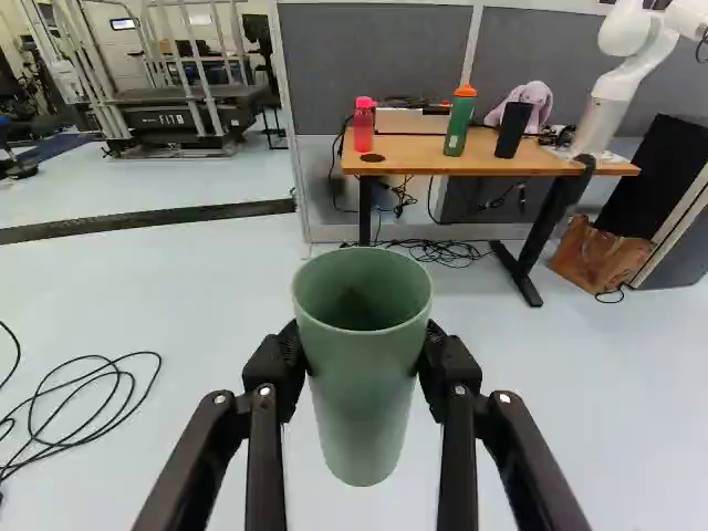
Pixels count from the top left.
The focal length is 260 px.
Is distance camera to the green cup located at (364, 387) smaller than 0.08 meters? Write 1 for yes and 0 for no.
0
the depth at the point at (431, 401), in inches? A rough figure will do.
roughly 5 inches
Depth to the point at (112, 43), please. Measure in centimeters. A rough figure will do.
roughly 478 centimeters
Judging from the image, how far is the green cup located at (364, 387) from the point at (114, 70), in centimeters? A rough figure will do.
roughly 799 centimeters
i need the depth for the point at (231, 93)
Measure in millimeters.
roughly 2771 millimeters
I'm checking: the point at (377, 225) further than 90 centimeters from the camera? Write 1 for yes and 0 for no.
1
